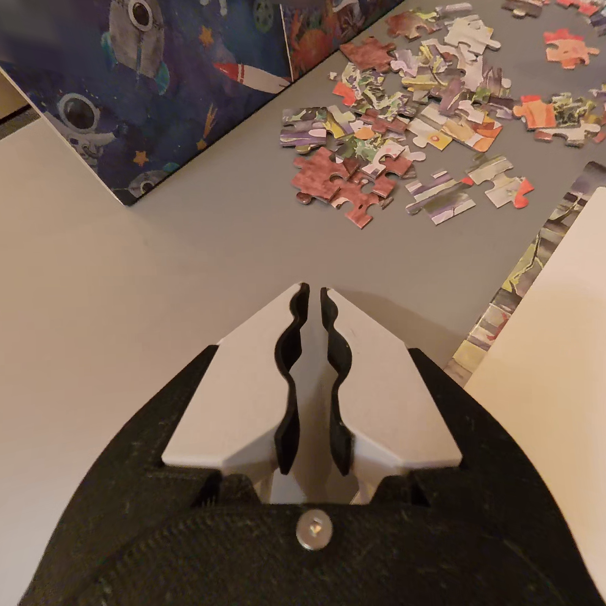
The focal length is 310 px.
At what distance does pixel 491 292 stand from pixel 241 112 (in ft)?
0.66

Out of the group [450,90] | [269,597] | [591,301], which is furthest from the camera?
[450,90]

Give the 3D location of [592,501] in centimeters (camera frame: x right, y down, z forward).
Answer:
(13.3, 9.1, 12.6)

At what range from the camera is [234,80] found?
8.06 inches

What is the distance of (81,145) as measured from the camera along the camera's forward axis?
0.17 meters

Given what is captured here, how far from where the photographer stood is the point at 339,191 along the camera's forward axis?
19.8cm

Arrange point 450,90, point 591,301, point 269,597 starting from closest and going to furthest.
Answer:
point 269,597, point 591,301, point 450,90

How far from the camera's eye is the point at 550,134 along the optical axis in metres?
0.21

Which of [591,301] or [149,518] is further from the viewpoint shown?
[591,301]

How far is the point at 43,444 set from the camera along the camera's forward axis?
14.9cm

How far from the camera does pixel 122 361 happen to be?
16.3cm

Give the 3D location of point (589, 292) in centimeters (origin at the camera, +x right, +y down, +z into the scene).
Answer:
(16.3, -0.5, 16.5)

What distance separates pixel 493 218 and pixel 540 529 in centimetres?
18.3

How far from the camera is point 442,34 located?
25.6 cm

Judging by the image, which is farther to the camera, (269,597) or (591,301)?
(591,301)

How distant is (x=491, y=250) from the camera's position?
0.587ft

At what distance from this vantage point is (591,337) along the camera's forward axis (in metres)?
0.15

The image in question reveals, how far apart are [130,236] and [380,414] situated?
184 mm

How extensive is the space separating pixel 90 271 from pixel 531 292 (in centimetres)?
25.2

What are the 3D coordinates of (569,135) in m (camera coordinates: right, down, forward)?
(0.183, -0.114, 0.207)

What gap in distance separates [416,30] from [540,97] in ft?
0.37

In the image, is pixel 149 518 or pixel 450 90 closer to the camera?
pixel 149 518

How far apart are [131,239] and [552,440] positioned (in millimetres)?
251
